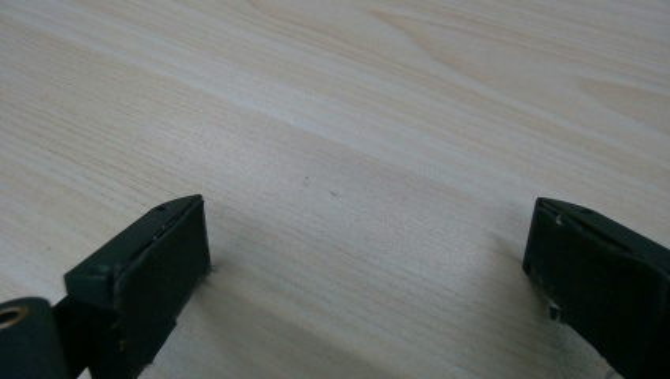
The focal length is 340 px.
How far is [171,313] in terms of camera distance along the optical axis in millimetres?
75

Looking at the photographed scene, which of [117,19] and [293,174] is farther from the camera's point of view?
[117,19]

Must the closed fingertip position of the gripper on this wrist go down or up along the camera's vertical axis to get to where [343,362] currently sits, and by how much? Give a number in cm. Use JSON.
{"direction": "down", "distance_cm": 4.7}

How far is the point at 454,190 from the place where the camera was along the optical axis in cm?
12.9

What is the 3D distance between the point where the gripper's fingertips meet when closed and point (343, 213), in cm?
1.4

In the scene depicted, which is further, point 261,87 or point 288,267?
point 261,87

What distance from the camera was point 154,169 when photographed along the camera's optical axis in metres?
0.13

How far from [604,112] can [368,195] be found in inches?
4.25

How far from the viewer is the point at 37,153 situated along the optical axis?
0.14 m

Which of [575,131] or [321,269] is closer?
[321,269]

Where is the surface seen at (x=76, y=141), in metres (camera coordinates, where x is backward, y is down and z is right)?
(-0.139, -0.019, -0.105)

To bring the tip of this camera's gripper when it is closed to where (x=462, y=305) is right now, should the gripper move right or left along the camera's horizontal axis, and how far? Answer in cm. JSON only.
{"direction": "right", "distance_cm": 3.3}

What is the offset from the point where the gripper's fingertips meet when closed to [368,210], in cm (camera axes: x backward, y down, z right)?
(-1.3, 0.1, 0.4)

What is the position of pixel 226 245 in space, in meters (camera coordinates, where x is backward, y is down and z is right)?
(-0.120, 0.020, -0.038)

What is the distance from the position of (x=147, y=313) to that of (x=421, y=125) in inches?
4.55

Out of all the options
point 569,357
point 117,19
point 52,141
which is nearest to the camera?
point 569,357

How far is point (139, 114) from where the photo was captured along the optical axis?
144 millimetres

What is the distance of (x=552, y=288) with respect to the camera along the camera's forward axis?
0.276 feet

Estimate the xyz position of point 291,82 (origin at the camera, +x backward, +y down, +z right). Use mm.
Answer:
(-152, -47, -19)

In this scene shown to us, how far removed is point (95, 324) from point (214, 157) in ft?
0.28

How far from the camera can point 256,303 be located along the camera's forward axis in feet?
0.37

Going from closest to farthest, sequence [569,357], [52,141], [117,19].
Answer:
[569,357], [52,141], [117,19]

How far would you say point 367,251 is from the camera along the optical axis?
11.9 cm

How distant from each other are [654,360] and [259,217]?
0.11 m

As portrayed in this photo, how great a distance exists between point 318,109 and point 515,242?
0.09m

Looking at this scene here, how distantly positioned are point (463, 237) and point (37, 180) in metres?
0.16

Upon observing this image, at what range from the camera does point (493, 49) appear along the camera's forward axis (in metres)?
0.16
